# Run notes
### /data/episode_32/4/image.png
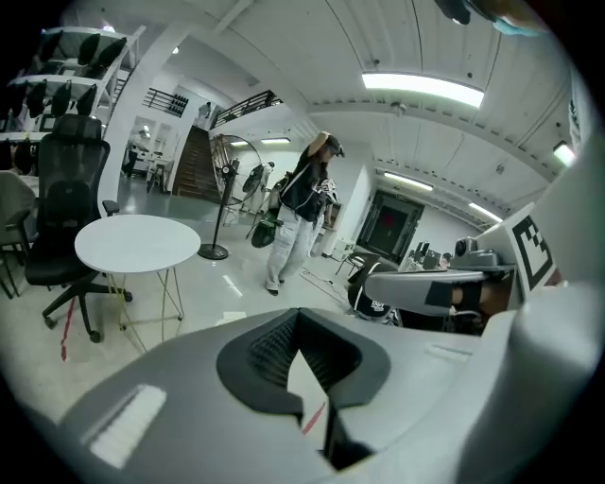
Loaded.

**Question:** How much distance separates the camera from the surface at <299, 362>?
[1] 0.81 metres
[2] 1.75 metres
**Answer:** 1

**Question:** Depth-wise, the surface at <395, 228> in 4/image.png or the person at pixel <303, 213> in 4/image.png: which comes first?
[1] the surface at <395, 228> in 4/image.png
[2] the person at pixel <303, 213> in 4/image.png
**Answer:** 2

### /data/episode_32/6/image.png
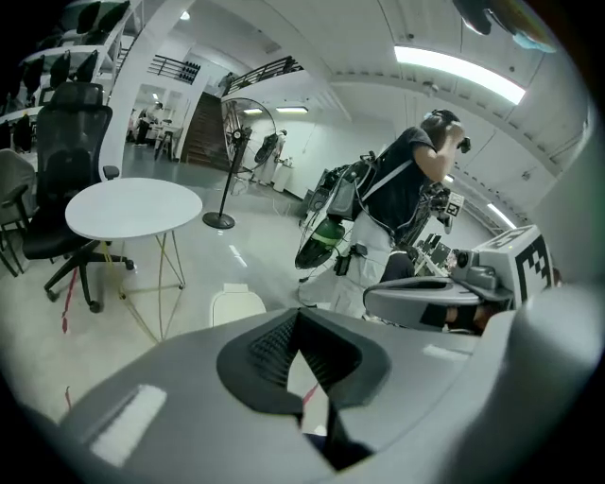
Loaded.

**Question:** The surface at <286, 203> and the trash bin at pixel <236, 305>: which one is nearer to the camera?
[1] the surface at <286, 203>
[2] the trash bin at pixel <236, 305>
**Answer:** 2

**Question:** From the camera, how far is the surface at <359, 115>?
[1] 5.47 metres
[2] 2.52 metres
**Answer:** 2

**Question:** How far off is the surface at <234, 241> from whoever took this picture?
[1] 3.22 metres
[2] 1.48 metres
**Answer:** 2

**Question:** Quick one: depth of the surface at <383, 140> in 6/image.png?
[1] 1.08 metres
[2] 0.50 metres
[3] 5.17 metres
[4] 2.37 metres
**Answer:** 4

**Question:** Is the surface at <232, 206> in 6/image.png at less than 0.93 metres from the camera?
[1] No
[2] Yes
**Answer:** 1

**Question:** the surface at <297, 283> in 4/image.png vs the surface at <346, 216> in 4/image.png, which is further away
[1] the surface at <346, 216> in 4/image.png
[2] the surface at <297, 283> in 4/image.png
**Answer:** 1

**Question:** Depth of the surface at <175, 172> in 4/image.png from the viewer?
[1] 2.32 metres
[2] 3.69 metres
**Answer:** 1

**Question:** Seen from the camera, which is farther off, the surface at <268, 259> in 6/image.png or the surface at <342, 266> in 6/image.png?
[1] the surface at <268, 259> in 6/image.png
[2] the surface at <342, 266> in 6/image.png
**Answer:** 1

